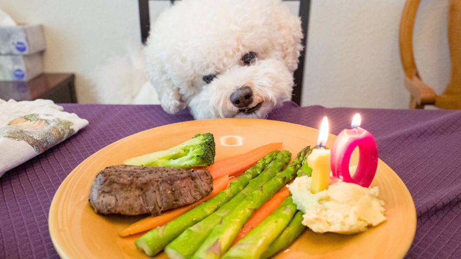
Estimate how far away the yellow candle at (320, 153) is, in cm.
25.9
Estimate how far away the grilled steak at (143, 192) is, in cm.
27.3
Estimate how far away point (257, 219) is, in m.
0.283
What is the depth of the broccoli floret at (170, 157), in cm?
34.2
